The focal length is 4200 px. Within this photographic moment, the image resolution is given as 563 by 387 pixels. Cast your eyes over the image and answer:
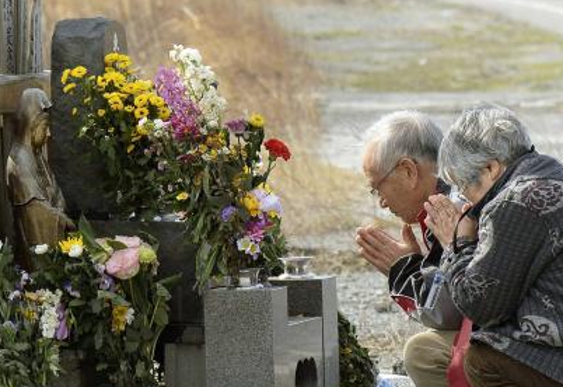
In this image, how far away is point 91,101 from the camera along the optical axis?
603 inches

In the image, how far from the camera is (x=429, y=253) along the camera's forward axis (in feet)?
47.4

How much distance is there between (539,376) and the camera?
13314 mm

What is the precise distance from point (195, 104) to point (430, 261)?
3.89 feet

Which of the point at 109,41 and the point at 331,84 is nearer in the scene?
the point at 109,41

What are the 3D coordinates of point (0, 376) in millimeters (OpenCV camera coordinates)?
(-988, 643, 14762)

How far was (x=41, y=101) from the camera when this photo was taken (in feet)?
50.9

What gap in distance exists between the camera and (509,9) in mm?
60874

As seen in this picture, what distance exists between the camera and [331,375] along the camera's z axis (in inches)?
610

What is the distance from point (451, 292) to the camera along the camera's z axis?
13478mm

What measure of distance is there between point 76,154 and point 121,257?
907 mm

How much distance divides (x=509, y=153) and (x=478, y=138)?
119 millimetres

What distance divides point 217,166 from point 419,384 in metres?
1.05

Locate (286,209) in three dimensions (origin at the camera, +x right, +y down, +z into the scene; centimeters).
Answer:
(3, 11, 2751)

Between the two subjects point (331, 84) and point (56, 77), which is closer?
point (56, 77)

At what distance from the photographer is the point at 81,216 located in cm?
1534

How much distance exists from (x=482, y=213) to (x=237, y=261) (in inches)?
70.0

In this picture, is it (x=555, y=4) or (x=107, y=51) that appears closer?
(x=107, y=51)

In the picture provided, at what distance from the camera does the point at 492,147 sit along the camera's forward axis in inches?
525

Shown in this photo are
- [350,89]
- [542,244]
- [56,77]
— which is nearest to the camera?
[542,244]

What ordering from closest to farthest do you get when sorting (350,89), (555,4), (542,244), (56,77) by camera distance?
(542,244) < (56,77) < (350,89) < (555,4)

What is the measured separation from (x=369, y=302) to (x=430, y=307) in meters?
8.65

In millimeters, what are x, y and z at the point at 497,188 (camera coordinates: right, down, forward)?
(693, -16, 13471)
